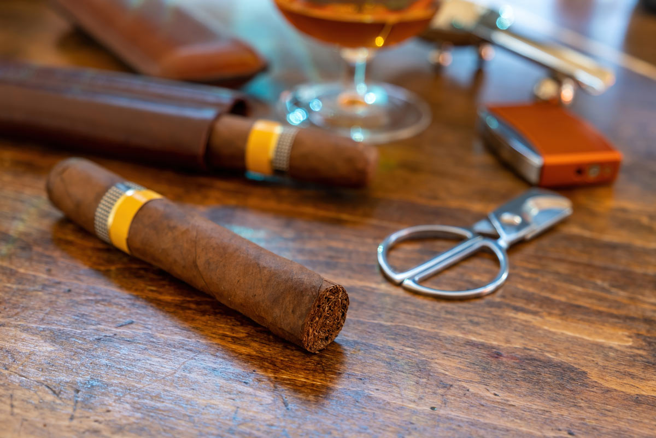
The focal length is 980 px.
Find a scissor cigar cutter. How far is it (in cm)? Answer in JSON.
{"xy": [476, 240], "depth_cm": 34.7}
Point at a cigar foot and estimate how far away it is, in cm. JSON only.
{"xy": [325, 318], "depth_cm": 29.5}
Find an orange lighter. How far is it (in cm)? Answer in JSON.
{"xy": [548, 145], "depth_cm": 39.3}
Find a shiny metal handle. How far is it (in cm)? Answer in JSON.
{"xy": [442, 260], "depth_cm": 33.7}
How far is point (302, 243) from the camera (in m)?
0.347
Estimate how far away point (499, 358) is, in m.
0.301
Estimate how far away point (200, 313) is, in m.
0.311
